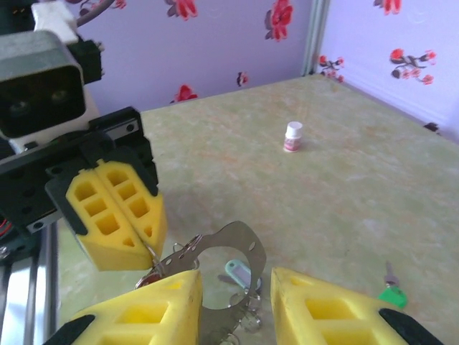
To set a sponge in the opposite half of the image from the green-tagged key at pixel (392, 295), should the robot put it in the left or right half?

Left.

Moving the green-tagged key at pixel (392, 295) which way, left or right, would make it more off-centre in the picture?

Right.

